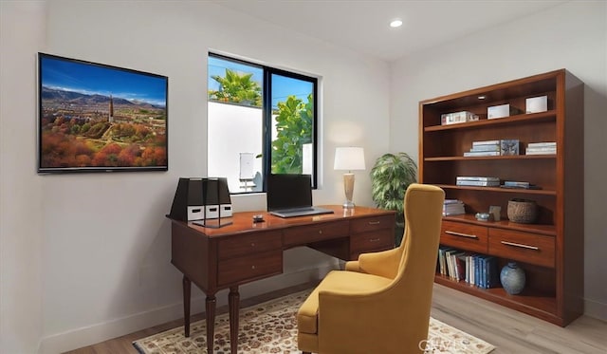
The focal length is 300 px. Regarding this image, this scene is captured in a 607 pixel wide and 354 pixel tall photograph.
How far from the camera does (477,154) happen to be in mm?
2963

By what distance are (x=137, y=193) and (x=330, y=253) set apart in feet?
5.39

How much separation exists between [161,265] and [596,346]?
309 centimetres

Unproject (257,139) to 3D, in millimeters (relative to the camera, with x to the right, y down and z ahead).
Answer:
(-456, -366, 3018)

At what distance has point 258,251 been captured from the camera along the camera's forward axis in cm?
197

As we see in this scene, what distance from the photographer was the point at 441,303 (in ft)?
8.90

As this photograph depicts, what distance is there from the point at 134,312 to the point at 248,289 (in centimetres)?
91

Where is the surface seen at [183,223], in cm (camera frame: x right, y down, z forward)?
(-82, 32, 208)

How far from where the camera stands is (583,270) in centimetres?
254

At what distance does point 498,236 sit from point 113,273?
310 centimetres

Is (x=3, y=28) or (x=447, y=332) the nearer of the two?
(x=3, y=28)

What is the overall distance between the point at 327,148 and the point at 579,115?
2.19 m

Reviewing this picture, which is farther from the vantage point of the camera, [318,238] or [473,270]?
[473,270]

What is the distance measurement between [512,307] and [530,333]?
39 cm

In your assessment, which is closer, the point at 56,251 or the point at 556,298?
the point at 56,251

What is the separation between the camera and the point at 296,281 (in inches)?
123

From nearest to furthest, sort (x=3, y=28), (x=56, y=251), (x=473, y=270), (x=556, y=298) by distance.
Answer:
1. (x=3, y=28)
2. (x=56, y=251)
3. (x=556, y=298)
4. (x=473, y=270)

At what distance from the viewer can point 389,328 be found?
1.46 m

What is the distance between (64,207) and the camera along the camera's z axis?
198 cm

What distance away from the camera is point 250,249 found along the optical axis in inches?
76.2

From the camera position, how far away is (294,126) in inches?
130

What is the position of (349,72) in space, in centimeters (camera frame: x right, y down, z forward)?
(55, -124, 362)

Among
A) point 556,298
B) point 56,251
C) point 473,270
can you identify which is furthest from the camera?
point 473,270
